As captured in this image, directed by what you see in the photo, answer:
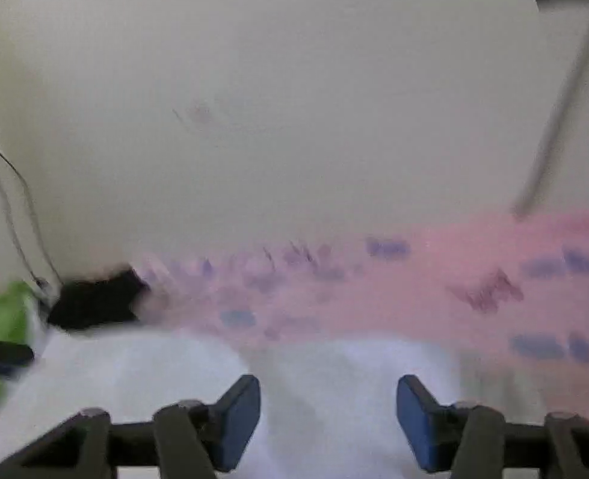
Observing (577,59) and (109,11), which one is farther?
(109,11)

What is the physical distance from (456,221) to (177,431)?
400mm

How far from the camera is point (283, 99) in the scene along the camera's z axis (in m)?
0.476

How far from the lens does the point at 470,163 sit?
0.404 metres

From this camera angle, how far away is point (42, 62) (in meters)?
0.659

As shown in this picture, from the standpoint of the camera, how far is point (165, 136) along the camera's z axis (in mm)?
578

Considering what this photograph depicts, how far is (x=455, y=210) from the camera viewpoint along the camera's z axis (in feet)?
1.401

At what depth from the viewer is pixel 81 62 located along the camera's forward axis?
613 mm

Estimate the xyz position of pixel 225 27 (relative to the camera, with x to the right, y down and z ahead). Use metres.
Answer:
(-0.085, -0.249, 0.481)

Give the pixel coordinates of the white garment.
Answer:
(325, 376)

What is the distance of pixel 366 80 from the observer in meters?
0.426

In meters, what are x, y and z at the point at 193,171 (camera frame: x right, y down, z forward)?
(-0.133, -0.090, 0.575)

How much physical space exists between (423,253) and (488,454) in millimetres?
401

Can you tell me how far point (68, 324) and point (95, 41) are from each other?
0.413m

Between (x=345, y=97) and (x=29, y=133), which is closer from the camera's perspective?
(x=345, y=97)

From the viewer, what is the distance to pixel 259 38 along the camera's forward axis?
18.32 inches

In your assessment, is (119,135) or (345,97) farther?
(119,135)

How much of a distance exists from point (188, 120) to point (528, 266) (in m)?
0.435

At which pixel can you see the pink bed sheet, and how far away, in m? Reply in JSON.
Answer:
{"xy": [445, 262], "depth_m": 0.444}
